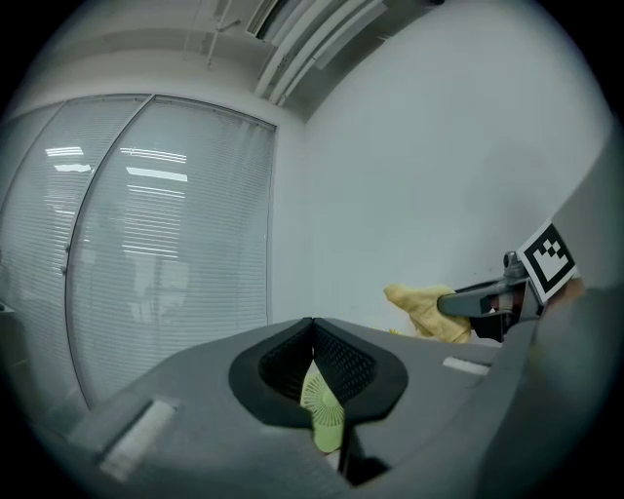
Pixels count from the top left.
how much further is the spot at pixel 197,240 than the spot at pixel 389,297 from the cam
Use a full sentence.
The camera's distance to the spot at pixel 197,240 is greater than its distance to the spot at pixel 389,297 by 36.5 cm.

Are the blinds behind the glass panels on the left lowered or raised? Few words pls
Lowered

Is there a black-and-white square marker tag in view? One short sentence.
Yes, there's a black-and-white square tag on the right side.

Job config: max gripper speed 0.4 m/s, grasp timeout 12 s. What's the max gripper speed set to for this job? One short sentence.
The max gripper speed is set to 0.4 m/s.

Judge whether the cloth located at 430,311 lies more than 29 cm away from the camera.
No.

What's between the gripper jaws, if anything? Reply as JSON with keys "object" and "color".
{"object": "small item with a radiating line pattern", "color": "light green"}

